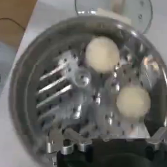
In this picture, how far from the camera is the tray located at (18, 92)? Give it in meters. 0.301 meters
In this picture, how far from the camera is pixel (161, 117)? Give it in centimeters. 28.9 centimeters
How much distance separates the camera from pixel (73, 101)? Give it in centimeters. 34.5 centimeters
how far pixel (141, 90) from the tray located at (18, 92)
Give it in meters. 0.235 meters
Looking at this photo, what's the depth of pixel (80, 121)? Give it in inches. 13.3 inches
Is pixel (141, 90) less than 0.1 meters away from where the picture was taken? no
